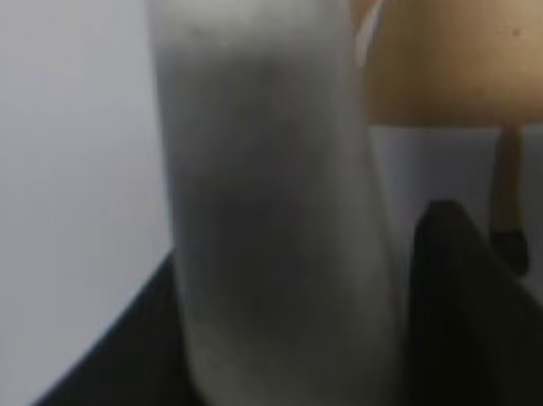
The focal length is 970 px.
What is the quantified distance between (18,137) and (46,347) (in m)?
0.039

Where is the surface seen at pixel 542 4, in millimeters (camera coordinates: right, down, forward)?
(38, -27, 131)

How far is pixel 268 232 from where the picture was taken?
8.0 centimetres

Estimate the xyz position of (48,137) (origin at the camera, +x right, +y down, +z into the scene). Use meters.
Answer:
(-0.038, -0.012, 0.171)

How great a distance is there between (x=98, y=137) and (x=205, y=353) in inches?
3.50

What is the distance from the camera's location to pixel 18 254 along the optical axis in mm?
181

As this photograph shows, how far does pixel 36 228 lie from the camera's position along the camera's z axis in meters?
0.178

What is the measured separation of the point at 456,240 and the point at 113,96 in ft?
0.247

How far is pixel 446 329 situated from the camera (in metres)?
0.098

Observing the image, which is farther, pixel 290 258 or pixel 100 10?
pixel 100 10

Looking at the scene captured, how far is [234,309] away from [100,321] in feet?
0.327

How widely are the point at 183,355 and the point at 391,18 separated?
0.070 metres

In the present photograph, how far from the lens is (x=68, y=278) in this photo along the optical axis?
0.177 metres

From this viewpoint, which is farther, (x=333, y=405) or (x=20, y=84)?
(x=20, y=84)

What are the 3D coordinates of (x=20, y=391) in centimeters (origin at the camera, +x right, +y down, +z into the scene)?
(-4.6, 3.4, 18.8)

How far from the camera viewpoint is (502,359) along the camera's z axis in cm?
8.6

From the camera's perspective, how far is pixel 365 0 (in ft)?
0.463

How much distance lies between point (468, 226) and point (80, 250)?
8.3 cm

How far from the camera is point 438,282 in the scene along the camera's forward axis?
0.101 m

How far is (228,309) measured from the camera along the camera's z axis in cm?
8.2
